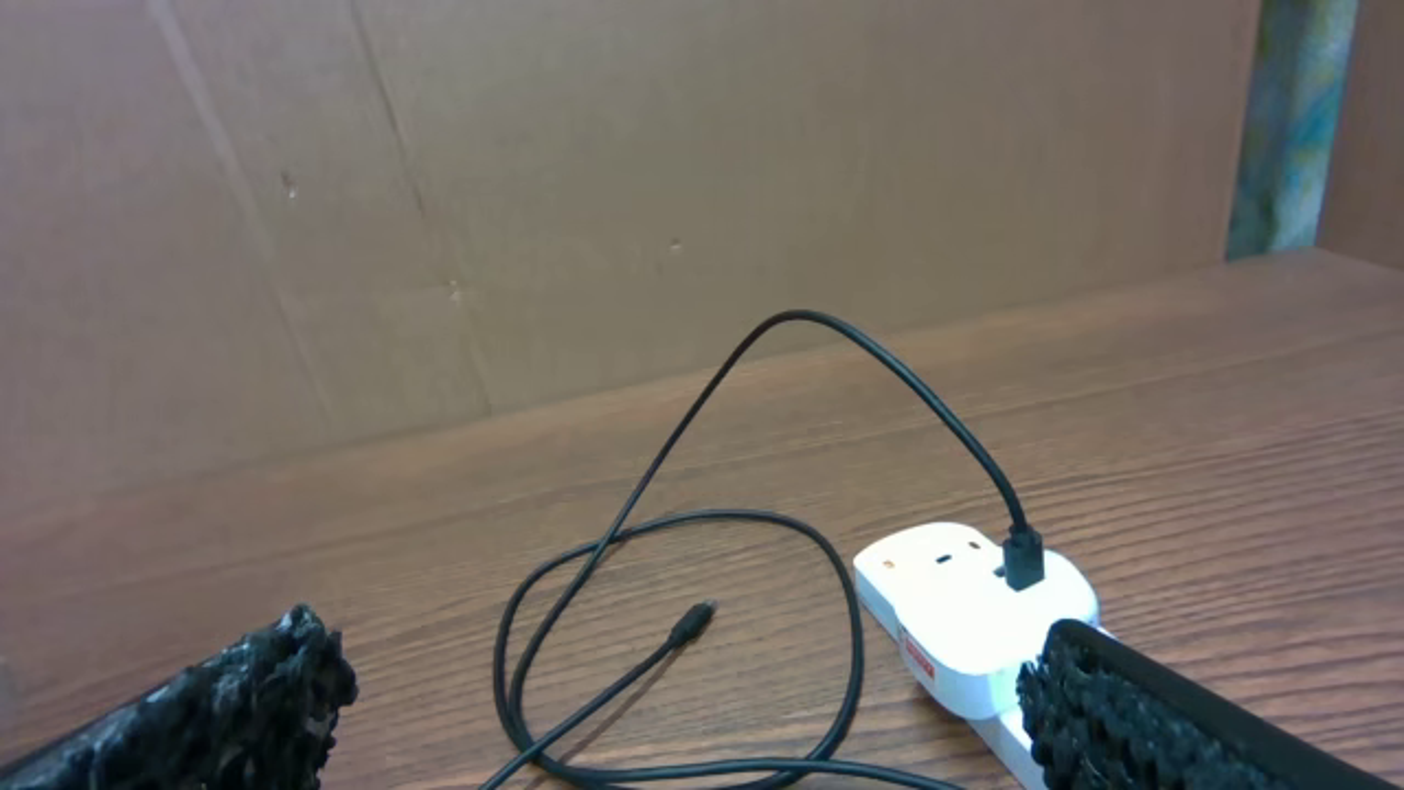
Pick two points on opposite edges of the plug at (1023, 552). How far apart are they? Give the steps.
Actual size ~ 2.5 cm
Edges: (1023, 523), (1023, 589)
Apparent size = 589 - 523 = 66 px
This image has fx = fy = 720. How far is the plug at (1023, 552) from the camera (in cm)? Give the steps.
Distance = focal length * actual size / apparent size = 720 * 2.5 / 66 = 27.3 cm
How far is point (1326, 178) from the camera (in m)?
0.589
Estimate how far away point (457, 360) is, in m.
0.628
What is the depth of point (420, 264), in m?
0.594
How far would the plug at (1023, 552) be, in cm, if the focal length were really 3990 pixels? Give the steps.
Distance = focal length * actual size / apparent size = 3990 * 2.5 / 66 = 151.1 cm
